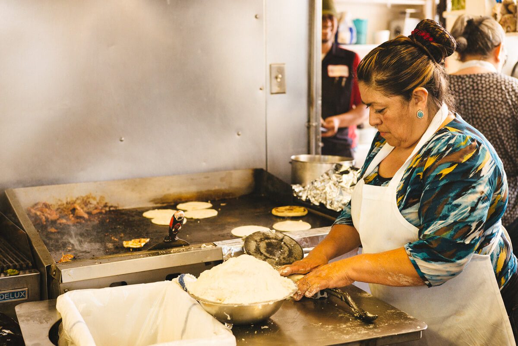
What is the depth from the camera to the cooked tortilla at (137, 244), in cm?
219.3
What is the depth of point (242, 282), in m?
1.433
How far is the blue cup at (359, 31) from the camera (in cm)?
518.4
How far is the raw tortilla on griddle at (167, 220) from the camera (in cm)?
259.4
